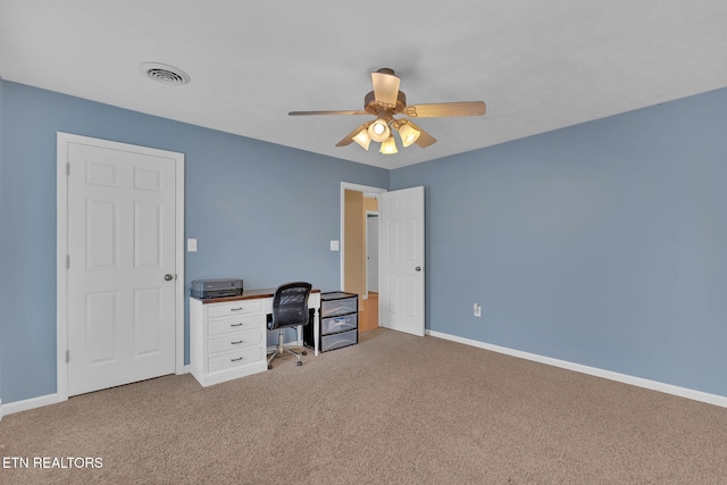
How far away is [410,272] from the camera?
15.1 ft

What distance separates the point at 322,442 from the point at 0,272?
8.48 ft

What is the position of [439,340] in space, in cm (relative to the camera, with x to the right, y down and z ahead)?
(99, 127, 433)

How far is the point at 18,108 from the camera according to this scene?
2469mm

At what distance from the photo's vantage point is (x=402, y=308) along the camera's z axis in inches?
186

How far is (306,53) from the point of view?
2082 millimetres

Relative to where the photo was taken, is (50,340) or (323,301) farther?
(323,301)

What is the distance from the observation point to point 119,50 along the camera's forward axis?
2.06 metres

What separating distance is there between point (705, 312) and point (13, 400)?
5.30 m

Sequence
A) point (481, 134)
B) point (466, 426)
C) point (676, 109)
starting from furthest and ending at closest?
point (481, 134)
point (676, 109)
point (466, 426)

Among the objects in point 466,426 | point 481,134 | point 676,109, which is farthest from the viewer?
point 481,134

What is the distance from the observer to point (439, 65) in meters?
2.21

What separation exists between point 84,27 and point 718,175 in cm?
442

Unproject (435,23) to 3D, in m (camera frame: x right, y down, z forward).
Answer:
(0.39, -1.19, 1.80)

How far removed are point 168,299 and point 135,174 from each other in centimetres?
116

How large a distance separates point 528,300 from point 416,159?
89.9 inches

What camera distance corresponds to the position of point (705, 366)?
261cm

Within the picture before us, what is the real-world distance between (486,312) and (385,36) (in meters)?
3.21

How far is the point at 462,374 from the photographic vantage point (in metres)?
3.19

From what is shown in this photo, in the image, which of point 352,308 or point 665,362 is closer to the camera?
point 665,362

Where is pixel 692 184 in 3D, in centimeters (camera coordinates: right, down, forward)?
(266, -47, 268)

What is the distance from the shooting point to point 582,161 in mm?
3258

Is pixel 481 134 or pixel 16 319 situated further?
pixel 481 134
